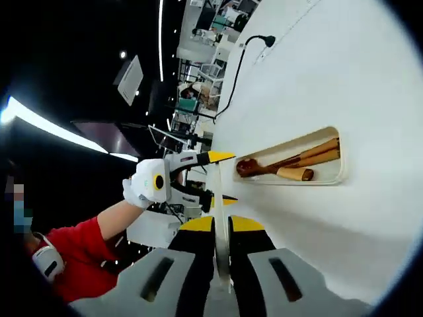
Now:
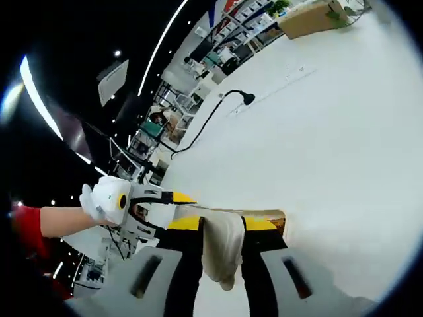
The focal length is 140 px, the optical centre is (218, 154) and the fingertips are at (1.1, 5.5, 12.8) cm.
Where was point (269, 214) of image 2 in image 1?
[321, 137]
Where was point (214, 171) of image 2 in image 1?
[257, 118]
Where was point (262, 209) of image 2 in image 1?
[315, 131]
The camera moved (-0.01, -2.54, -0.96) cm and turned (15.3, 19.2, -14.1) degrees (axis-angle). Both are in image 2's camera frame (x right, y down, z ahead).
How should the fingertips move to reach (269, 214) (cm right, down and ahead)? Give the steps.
Same point in image 1: (321, 137)
Lens distortion: too large to triangulate
Depth ≈ 14.2 cm
Right of the camera ≈ 5.9 cm
Down from the camera ≈ 6.8 cm
From the fingertips = (right, down, depth) − fingertips = (5.9, 6.8, 14.2) − (1.1, 5.5, 12.8) = (4.8, 1.3, 1.4) cm
Between the fingers? maybe
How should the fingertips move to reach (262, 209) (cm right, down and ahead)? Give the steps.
Same point in image 1: (315, 131)
Lens distortion: too large to triangulate
Depth ≈ 15.0 cm
Right of the camera ≈ 5.2 cm
Down from the camera ≈ 6.5 cm
From the fingertips = (right, down, depth) − fingertips = (5.2, 6.5, 15.0) − (1.1, 5.5, 12.8) = (4.1, 1.0, 2.2) cm
Between the fingers? no
